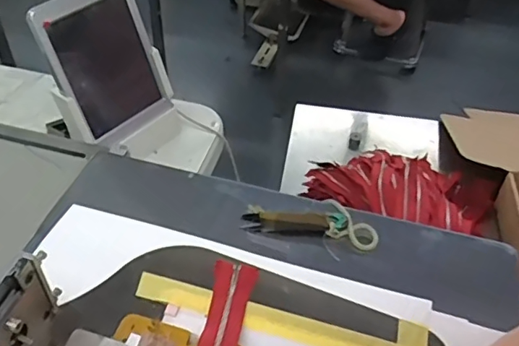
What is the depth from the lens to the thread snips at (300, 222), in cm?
53.3
